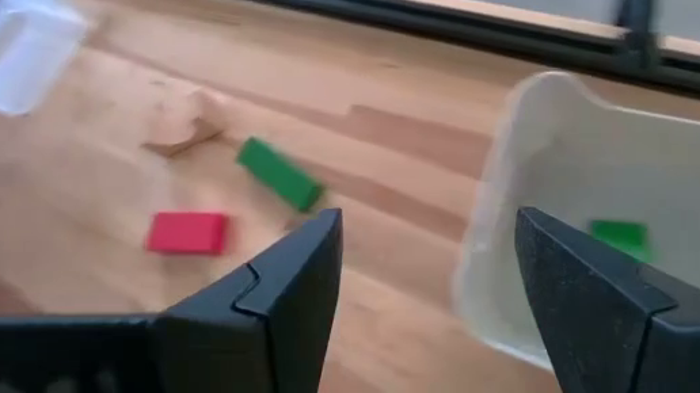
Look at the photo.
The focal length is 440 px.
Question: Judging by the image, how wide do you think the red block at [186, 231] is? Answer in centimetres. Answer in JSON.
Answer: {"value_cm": 3.0}

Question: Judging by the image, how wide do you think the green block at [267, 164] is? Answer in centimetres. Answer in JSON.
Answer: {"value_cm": 2.5}

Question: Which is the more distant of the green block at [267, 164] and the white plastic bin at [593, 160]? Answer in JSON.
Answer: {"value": "green block"}

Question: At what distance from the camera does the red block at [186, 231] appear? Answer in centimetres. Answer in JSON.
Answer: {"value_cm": 33.6}

